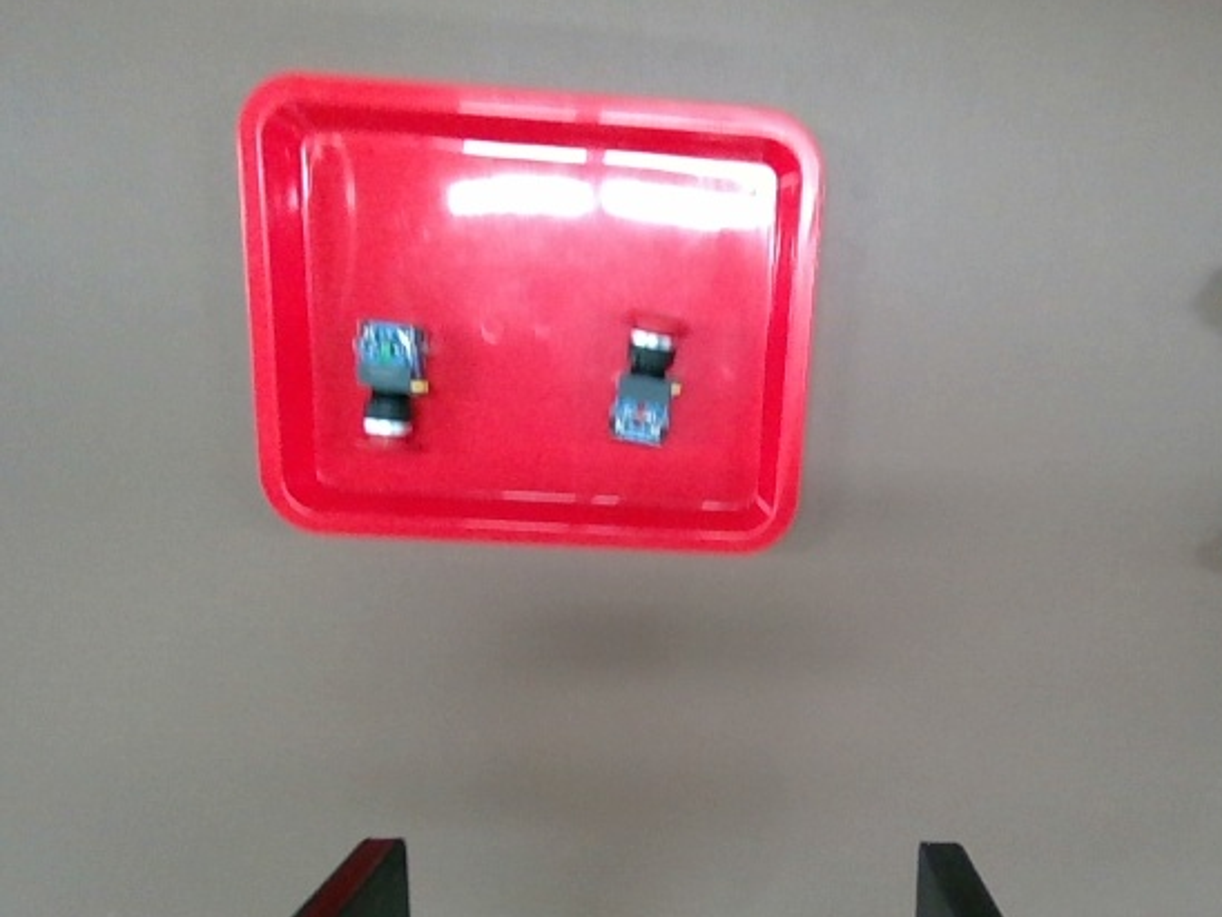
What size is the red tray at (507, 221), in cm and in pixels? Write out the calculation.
Real size ≈ 33.0 cm
Opposite edges: (250, 300), (809, 329)
Size in pixels = √((809 - 250)² + (329 - 300)²) = 560 px
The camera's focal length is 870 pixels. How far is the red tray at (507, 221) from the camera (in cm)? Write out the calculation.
Distance = focal length · real size / size in pixels = 870 · 33.0 / 560 = 51.3 cm
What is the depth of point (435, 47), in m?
0.498
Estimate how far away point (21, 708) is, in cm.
58.2
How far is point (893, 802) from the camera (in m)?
0.636
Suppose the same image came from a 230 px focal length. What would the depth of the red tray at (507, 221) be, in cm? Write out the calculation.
Distance = focal length · real size / size in pixels = 230 · 33.0 / 560 = 13.6 cm
